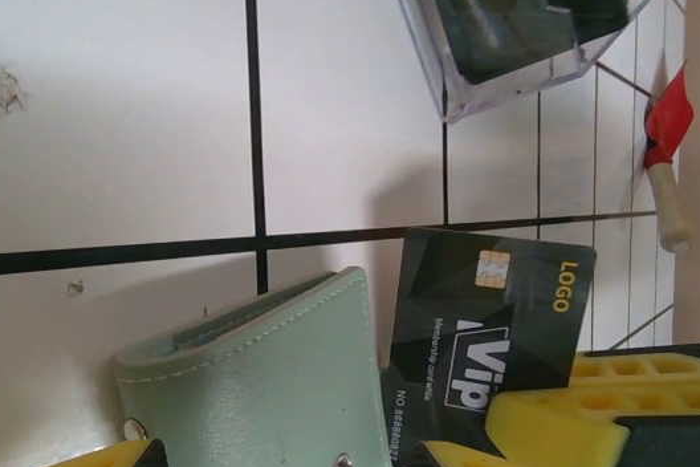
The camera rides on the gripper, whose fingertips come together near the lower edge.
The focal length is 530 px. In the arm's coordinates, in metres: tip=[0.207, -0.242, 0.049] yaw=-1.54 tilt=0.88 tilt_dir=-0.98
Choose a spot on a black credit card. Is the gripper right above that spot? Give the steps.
Black credit card: pixel (483, 337)
Spot straight below the gripper: (207, 433)
Offset right in the picture ≈ 0.092 m
Offset up in the picture ≈ 0.012 m
Picture right, in the arm's axes = (cos(yaw), sin(yaw)) = (cos(-1.54), sin(-1.54)) = (0.031, -1.000)
Picture up, in the arm's axes = (-sin(yaw), cos(yaw)) = (1.000, 0.031)
Move = offset right × picture right + offset up × picture up = 0.092 × (0.031, -1.000) + 0.012 × (1.000, 0.031) = (0.015, -0.092) m
Goal = tip + move = (0.207, -0.242) + (0.015, -0.092) = (0.222, -0.334) m
Length of the move = √(0.015² + (-0.092)²) = 0.093 m
Lined up (within 0.02 m)? 0.093 ≥ 0.02, so no
